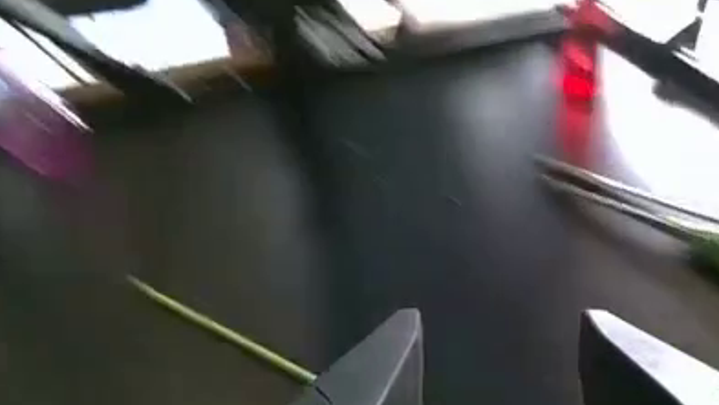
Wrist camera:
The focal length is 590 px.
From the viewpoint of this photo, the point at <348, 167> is 52 cm away.
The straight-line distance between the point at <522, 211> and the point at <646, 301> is 12 cm.
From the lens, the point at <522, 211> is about 43 cm away.
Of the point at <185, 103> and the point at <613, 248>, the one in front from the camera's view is the point at <613, 248>.
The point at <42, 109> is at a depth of 57 cm.
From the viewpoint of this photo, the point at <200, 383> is 35 cm away.
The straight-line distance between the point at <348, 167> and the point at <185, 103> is 23 cm.
